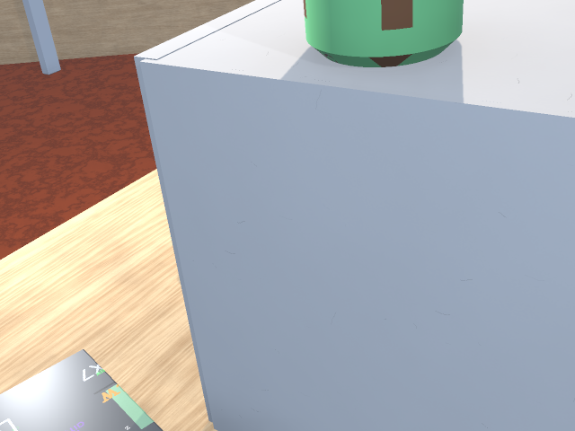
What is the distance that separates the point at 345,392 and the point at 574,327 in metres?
0.118

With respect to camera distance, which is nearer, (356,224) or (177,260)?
(356,224)

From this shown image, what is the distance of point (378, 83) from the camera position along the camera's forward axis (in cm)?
24.3

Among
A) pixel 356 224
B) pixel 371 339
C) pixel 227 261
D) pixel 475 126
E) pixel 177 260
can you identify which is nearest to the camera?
pixel 475 126

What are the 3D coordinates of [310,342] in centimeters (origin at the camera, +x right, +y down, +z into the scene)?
(1.1, 5.8, 31.8)

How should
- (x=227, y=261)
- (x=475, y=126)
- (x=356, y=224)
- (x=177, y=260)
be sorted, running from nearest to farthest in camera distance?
1. (x=475, y=126)
2. (x=356, y=224)
3. (x=227, y=261)
4. (x=177, y=260)

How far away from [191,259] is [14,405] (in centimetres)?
12.2

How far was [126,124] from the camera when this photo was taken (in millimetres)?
2697

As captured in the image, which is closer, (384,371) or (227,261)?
(384,371)

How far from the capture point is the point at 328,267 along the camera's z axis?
0.947 feet

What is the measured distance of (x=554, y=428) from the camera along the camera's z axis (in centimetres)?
26.6

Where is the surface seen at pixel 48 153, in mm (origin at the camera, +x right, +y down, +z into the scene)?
(-872, -227, 2526)

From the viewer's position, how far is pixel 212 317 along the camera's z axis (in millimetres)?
349

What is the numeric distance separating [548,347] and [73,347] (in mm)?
332

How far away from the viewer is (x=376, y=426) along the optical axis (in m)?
0.322

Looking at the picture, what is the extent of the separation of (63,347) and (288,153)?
0.282 metres

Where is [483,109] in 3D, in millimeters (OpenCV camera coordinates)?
(62, -34, 219)

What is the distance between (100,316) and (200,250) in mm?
205

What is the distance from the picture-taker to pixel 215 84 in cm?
27.3

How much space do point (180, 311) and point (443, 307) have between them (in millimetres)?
272

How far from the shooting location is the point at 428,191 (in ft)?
0.803

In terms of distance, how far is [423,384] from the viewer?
0.292 m
